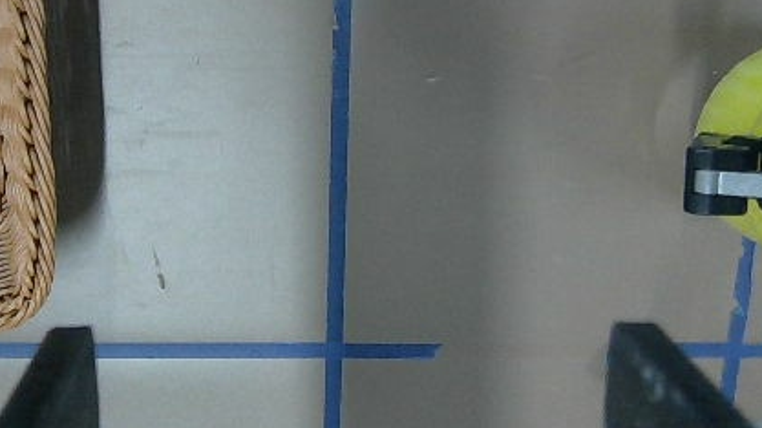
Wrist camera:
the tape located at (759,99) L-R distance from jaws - right by 0.209 m
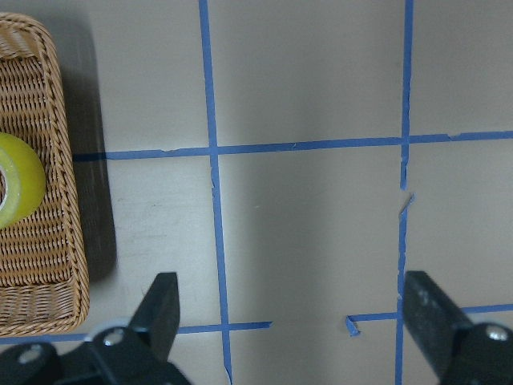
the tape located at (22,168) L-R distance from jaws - left by 0.282 m
